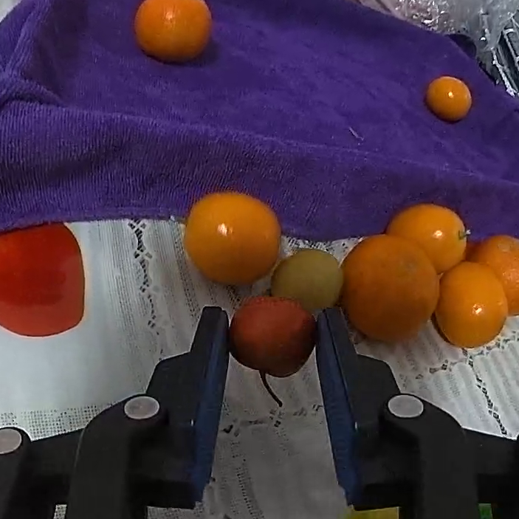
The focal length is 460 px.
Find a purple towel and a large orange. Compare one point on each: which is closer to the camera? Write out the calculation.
Purple towel: at (300, 107), depth ~ 25.2 cm
Large orange: at (390, 280), depth ~ 15.3 cm
Compare the depths: 15.3 < 25.2
Closer: large orange
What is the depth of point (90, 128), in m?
0.136
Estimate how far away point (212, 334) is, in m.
0.105
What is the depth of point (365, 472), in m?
0.067
